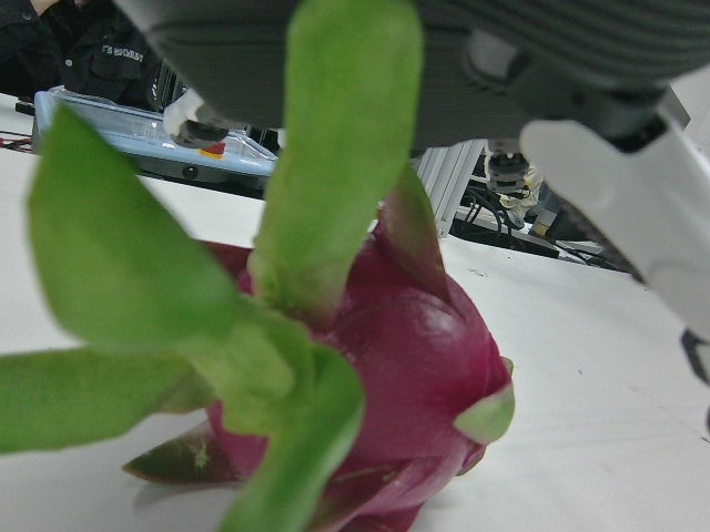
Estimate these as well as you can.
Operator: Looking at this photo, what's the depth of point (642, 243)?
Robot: Close to 7.3 cm.
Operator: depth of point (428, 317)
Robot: Approximately 14.8 cm.
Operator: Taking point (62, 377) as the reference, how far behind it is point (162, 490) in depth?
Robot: Point (162, 490) is farther by 8.1 cm.
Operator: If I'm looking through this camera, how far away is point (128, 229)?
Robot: Around 6.1 cm.
